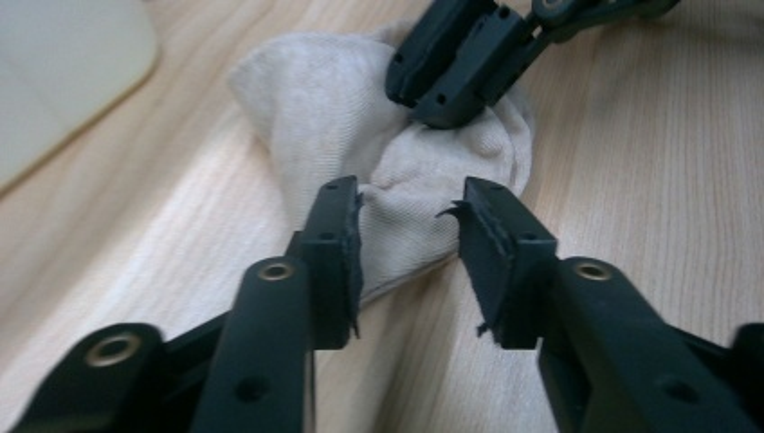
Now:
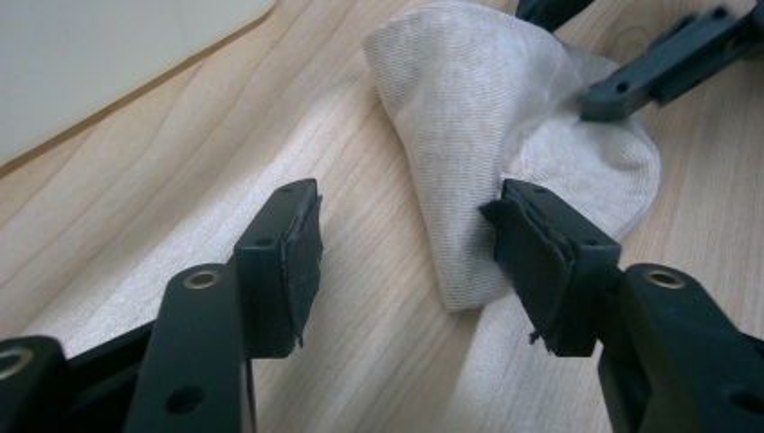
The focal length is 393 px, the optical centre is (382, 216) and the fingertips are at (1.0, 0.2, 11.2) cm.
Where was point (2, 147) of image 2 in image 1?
out of view
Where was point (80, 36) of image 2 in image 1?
out of view
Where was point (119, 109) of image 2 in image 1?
[9, 195]
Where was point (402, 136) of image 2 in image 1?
[274, 164]
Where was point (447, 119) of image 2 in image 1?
[293, 142]
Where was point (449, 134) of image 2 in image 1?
[296, 155]
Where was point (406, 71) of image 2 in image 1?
[265, 104]
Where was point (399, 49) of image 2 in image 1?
[253, 86]
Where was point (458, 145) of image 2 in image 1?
[303, 163]
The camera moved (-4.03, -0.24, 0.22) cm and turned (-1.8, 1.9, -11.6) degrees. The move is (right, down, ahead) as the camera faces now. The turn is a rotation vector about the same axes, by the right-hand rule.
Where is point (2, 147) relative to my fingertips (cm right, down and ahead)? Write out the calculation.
Match in image 1: out of view, so can't triangulate
Estimated depth ≈ 9.6 cm
Right of the camera = (x - centre x) × depth / focal length = (2 - 382) × 9.6 / 393 = -9.3 cm
Down from the camera = (y - centre y) × depth / focal length = (147 - 216) × 9.6 / 393 = -1.7 cm
From the fingertips = (right, down, depth) - fingertips = (-9.3, -1.7, 9.6) - (1.0, 0.2, 11.2) = (-10.3, -1.9, -1.6) cm
Would closing now pinch that exact spot? no
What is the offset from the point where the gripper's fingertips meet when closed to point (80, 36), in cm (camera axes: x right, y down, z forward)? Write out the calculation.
Match in image 1: out of view, so can't triangulate
Estimated depth ≈ 9.3 cm
Right of the camera = (x - centre x) × depth / focal length = (80 - 382) × 9.3 / 393 = -7.1 cm
Down from the camera = (y - centre y) × depth / focal length = (36 - 216) × 9.3 / 393 = -4.3 cm
From the fingertips = (right, down, depth) - fingertips = (-7.1, -4.3, 9.3) - (1.0, 0.2, 11.2) = (-8.1, -4.5, -1.9) cm
Would closing now pinch that exact spot? no
